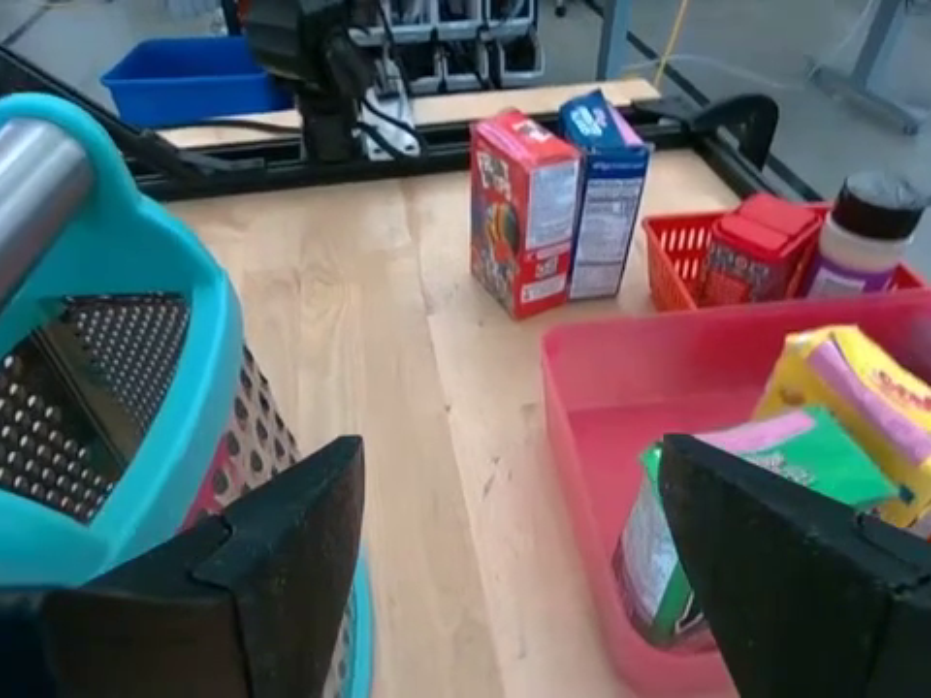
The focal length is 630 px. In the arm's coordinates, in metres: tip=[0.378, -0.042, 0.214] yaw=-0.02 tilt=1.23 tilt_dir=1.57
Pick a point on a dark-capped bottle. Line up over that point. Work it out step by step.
Dark-capped bottle: at (873, 229)
Spot straight below the gripper: below the picture
Offset right in the picture ≈ 0.226 m
Offset up in the picture ≈ 0.245 m
Picture right, in the arm's axes = (cos(yaw), sin(yaw)) = (cos(-0.02), sin(-0.02)) = (1.000, -0.020)
Picture up, in the arm's axes = (-sin(yaw), cos(yaw)) = (0.020, 1.000)
Move = offset right × picture right + offset up × picture up = 0.226 × (1.000, -0.020) + 0.245 × (0.020, 1.000) = (0.231, 0.240) m
Goal = tip + move = (0.378, -0.042) + (0.231, 0.240) = (0.609, 0.198) m
Length of the move = √(0.231² + 0.240²) = 0.333 m
Lined up before moving (within 0.02 m)? 0.333 ≥ 0.02, so no
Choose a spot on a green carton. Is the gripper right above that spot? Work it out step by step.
Green carton: at (825, 458)
Spot straight below the gripper: below the picture
Offset right in the picture ≈ 0.115 m
Offset up in the picture ≈ 0.069 m
Picture right, in the arm's axes = (cos(yaw), sin(yaw)) = (cos(-0.02), sin(-0.02)) = (1.000, -0.020)
Picture up, in the arm's axes = (-sin(yaw), cos(yaw)) = (0.020, 1.000)
Move = offset right × picture right + offset up × picture up = 0.115 × (1.000, -0.020) + 0.069 × (0.020, 1.000) = (0.116, 0.067) m
Goal = tip + move = (0.378, -0.042) + (0.116, 0.067) = (0.494, 0.025) m
Length of the move = √(0.116² + 0.067²) = 0.134 m
Lined up (within 0.02 m)? 0.134 ≥ 0.02, so no
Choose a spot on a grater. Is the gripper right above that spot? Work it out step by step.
Grater: at (37, 369)
Spot straight below the gripper: below the picture
Offset right in the picture ≈ -0.152 m
Offset up in the picture ≈ 0.084 m
Picture right, in the arm's axes = (cos(yaw), sin(yaw)) = (cos(-0.02), sin(-0.02)) = (1.000, -0.020)
Picture up, in the arm's axes = (-sin(yaw), cos(yaw)) = (0.020, 1.000)
Move = offset right × picture right + offset up × picture up = -0.152 × (1.000, -0.020) + 0.084 × (0.020, 1.000) = (-0.150, 0.087) m
Goal = tip + move = (0.378, -0.042) + (-0.150, 0.087) = (0.228, 0.045) m
Length of the move = √((-0.150)² + 0.087²) = 0.173 m
Lined up (within 0.02 m)? 0.173 ≥ 0.02, so no
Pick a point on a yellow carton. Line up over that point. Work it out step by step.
Yellow carton: at (873, 419)
Spot straight below the gripper: below the picture
Offset right in the picture ≈ 0.137 m
Offset up in the picture ≈ 0.084 m
Picture right, in the arm's axes = (cos(yaw), sin(yaw)) = (cos(-0.02), sin(-0.02)) = (1.000, -0.020)
Picture up, in the arm's axes = (-sin(yaw), cos(yaw)) = (0.020, 1.000)
Move = offset right × picture right + offset up × picture up = 0.137 × (1.000, -0.020) + 0.084 × (0.020, 1.000) = (0.139, 0.081) m
Goal = tip + move = (0.378, -0.042) + (0.139, 0.081) = (0.517, 0.039) m
Length of the move = √(0.139² + 0.081²) = 0.161 m
Lined up before moving (within 0.02 m)? 0.161 ≥ 0.02, so no
